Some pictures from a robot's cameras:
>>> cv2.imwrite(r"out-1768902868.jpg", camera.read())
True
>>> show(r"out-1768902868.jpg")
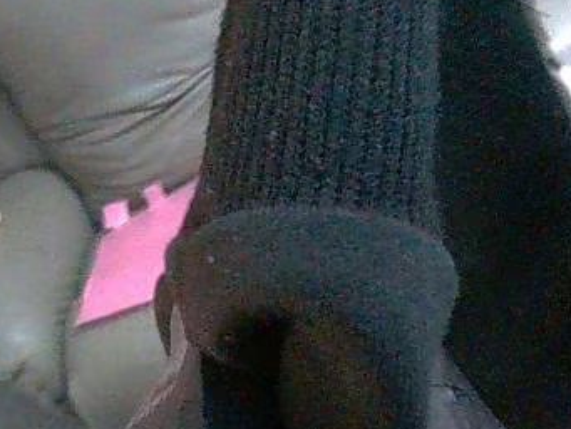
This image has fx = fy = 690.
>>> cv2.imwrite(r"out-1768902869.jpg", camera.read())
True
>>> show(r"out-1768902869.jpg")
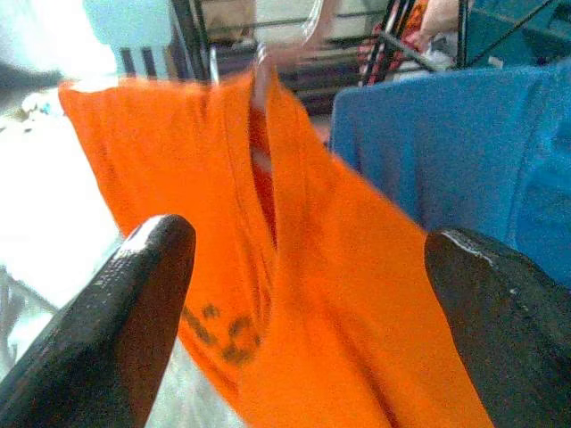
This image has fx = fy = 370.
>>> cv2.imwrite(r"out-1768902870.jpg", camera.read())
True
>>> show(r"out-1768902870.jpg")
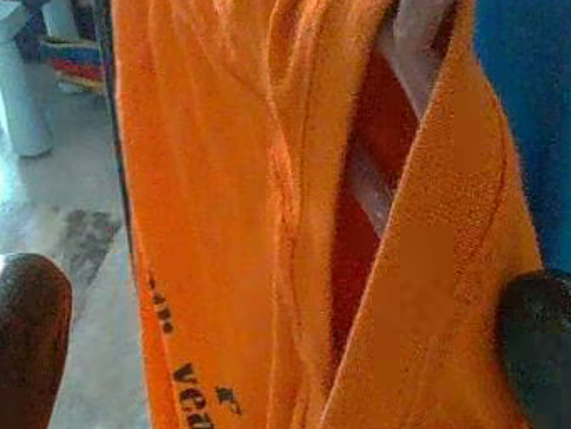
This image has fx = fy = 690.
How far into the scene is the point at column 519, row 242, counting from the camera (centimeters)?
9.2
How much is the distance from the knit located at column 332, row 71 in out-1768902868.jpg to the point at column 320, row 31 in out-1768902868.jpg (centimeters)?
0.4
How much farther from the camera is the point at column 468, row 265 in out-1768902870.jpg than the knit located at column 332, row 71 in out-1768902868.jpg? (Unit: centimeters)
2.5
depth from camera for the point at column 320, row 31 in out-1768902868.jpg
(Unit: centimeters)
6.5
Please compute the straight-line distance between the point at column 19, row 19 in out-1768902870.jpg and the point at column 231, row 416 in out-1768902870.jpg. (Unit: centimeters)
111.0
